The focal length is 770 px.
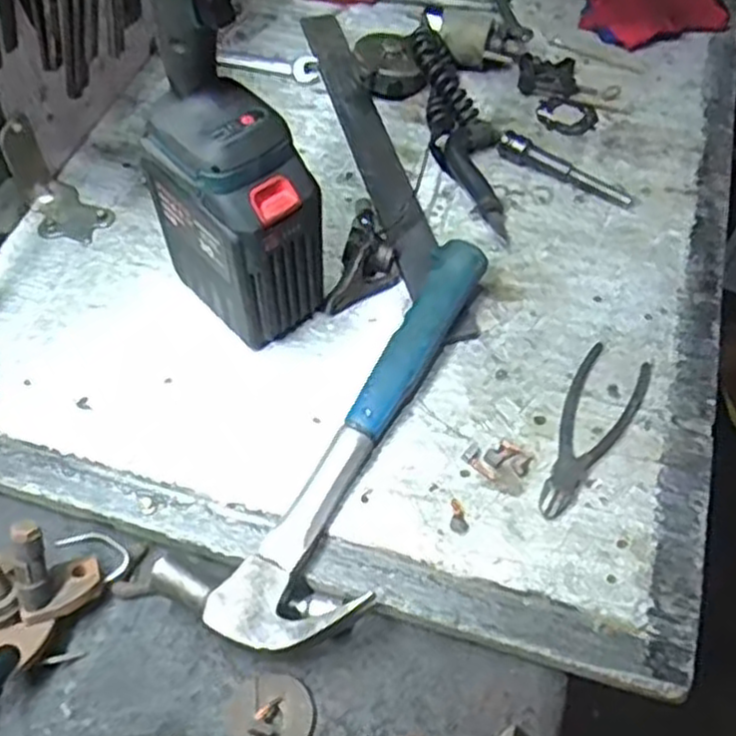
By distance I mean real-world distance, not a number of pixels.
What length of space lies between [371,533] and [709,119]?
558 millimetres

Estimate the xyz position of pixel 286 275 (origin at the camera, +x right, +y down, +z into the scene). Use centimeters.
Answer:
(-5.7, -6.5, 54.5)

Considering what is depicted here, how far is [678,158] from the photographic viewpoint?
734 mm

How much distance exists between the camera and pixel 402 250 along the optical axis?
0.64 metres

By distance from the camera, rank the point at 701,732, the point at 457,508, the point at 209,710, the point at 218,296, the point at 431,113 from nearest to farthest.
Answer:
the point at 209,710, the point at 457,508, the point at 218,296, the point at 431,113, the point at 701,732

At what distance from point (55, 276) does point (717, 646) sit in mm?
1339

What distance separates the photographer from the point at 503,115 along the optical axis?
767 mm

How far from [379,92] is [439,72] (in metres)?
0.07

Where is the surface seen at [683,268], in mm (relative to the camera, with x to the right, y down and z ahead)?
(267, -84, 652)

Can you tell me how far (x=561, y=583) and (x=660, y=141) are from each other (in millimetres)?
468

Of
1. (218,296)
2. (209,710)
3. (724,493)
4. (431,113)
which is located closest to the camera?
(209,710)

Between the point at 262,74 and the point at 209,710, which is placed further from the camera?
the point at 262,74

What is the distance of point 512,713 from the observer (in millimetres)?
470

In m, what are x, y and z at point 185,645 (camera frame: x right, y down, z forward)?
(-0.116, 0.177, 0.493)

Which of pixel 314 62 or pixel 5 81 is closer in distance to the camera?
pixel 5 81

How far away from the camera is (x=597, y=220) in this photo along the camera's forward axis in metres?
0.68

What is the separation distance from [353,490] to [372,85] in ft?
1.40

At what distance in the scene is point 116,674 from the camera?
48.3cm

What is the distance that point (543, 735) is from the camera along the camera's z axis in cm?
46.5

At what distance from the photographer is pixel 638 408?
22.36 inches

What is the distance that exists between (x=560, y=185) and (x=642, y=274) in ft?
0.39

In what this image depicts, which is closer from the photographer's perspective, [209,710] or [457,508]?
[209,710]

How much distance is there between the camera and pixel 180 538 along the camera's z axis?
0.51 metres
